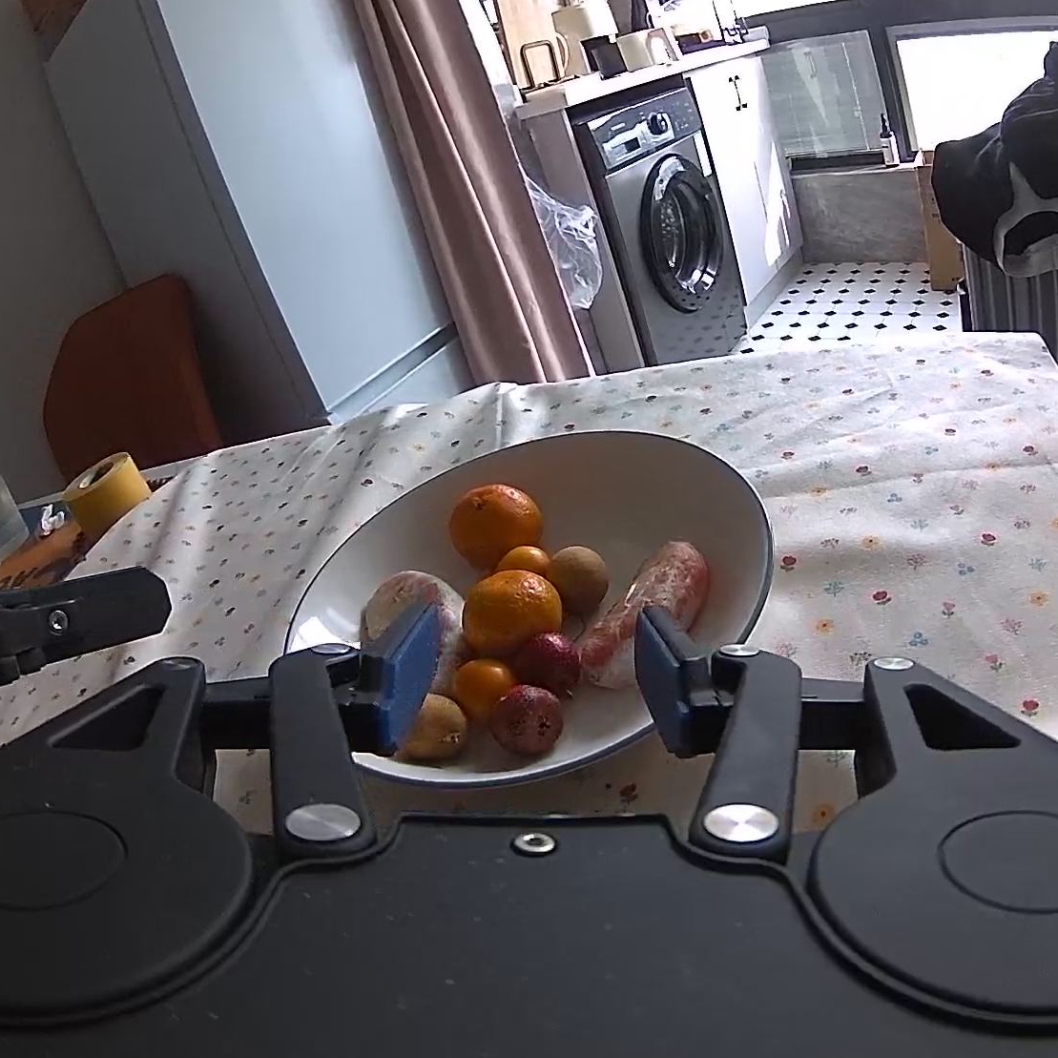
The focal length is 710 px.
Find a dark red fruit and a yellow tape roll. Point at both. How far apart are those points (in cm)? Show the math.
Dark red fruit: pixel (526, 719), depth ≈ 23.3 cm
Yellow tape roll: pixel (113, 487), depth ≈ 55.4 cm
Difference in the image plane ≈ 37.6 cm
Depth difference = 55.4 − 23.3 = 32.1 cm
Distance = √(difference in the image plane² + depth difference²) = √(37.6² + 32.1²) = 49.4 cm
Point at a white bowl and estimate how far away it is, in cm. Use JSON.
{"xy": [616, 491], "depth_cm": 33.7}
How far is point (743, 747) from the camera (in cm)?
7.1
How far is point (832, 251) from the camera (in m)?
2.522
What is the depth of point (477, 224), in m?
1.214
